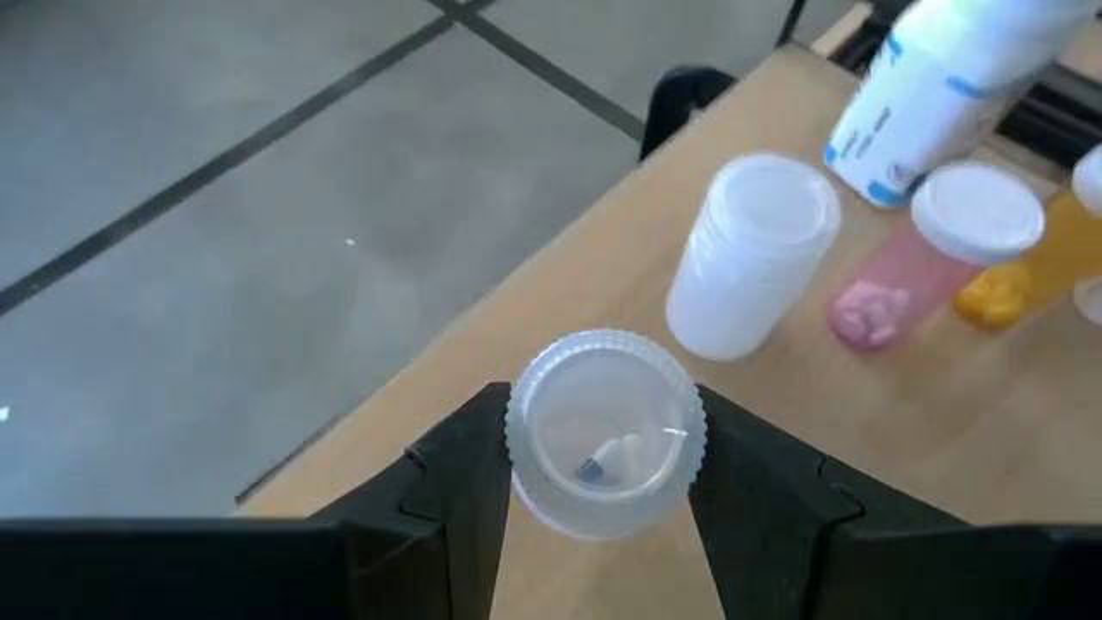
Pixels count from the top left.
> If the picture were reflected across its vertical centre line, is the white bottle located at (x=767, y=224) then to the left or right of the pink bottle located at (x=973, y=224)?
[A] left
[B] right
B
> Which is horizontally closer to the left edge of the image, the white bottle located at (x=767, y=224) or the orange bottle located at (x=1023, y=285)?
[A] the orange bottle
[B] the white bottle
B
